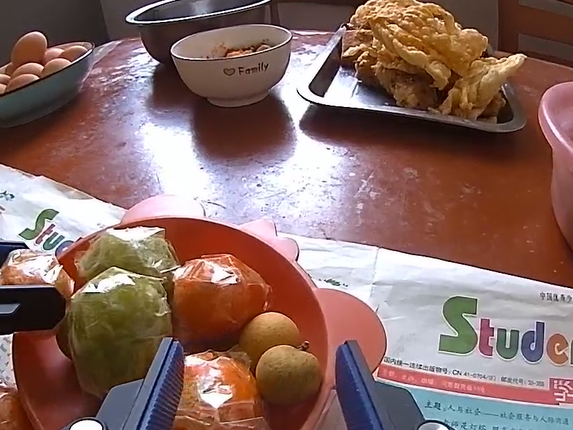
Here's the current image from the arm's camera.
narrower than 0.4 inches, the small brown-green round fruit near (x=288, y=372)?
no
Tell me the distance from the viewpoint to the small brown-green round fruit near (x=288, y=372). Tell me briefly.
Approximately 5.7 inches.
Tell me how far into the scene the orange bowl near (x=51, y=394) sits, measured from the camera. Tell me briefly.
Depth: 6.5 inches.
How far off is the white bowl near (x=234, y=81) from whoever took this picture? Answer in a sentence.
It's roughly 13.4 inches from the lens.
